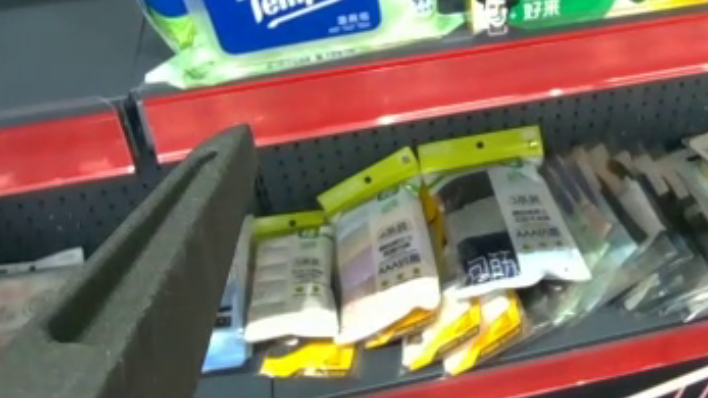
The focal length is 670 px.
**please estimate depth for the point at (x=317, y=166)
[centimetres] Reply in plain English.**
About 85.1cm.

**Tell me by how much the point at (x=445, y=256) is farther from the camera than the point at (x=702, y=60). [centimetres] Reply in plain English.**
It's 32.1cm farther away.

**Give an estimate of the distance between the point at (x=380, y=58) and the point at (x=555, y=70). [centimetres] Reply in plain English.**
About 11.2cm.

**How far is the point at (x=555, y=70) from me, looking through this camera? [centimetres] Reply in plain English.**
The point at (x=555, y=70) sits about 41.3cm away.

**Determine whether the point at (x=331, y=252) or the point at (x=380, y=58) is closer to the camera. Reply in plain English.**
the point at (x=380, y=58)

